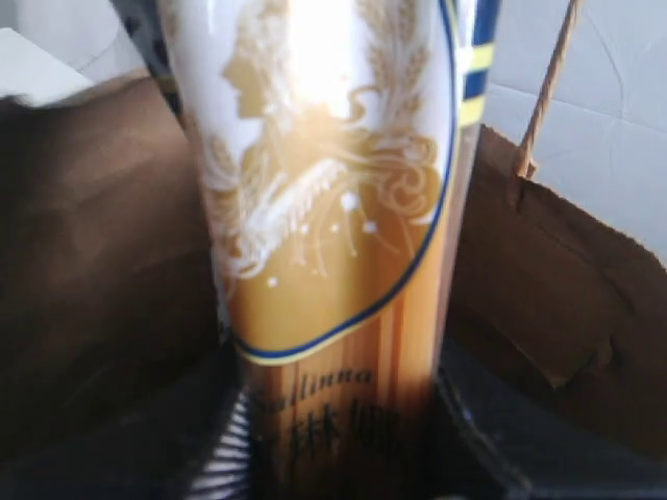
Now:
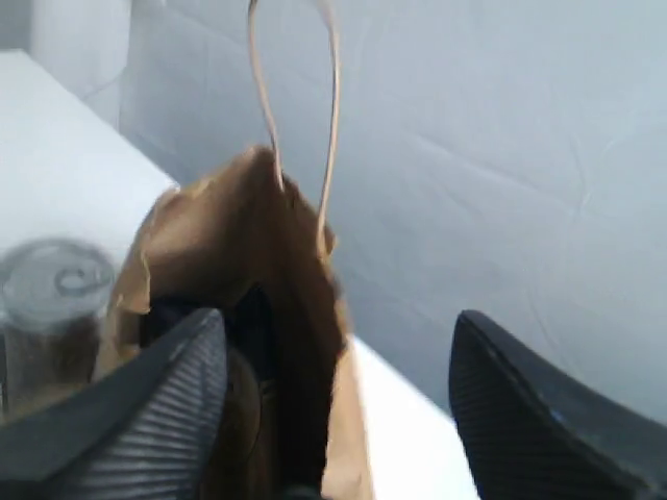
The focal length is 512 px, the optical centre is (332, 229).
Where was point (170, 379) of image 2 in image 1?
on the gripper
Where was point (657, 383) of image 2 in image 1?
out of view
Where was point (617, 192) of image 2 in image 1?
[657, 108]
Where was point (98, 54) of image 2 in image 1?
[89, 26]
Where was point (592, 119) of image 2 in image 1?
[625, 29]
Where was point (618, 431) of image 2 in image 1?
on the gripper
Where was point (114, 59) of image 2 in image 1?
[106, 30]
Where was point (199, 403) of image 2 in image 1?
on the gripper
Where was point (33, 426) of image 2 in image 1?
on the gripper
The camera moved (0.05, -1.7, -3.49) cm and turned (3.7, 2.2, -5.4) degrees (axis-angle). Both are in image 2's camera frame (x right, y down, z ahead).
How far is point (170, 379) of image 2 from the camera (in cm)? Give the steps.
Same point in image 1: it moves with the camera, so can't triangulate
Estimated depth ≈ 8.5 cm
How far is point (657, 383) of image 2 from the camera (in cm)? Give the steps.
Same point in image 1: out of view, so can't triangulate
Estimated depth ≈ 66.0 cm
